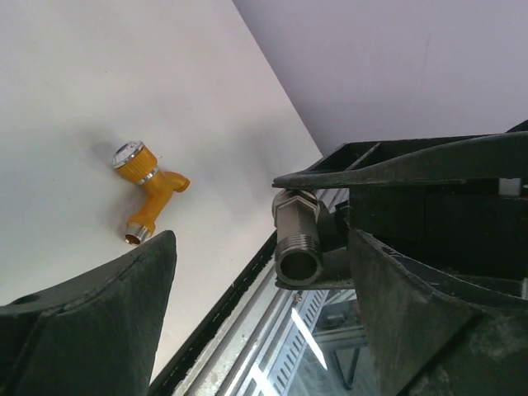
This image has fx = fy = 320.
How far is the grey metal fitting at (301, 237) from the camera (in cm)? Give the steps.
True size: about 1.8 cm
Opposite edges: (277, 238), (318, 237)
Size in the image = sqrt((318 - 277)^2 + (238 - 237)^2) = 41 px
Depth = focal length * true size / size in the image = 320 * 1.8 / 41 = 14.0 cm
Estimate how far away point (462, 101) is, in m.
0.664
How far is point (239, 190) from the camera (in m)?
0.478
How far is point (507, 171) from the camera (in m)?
0.147
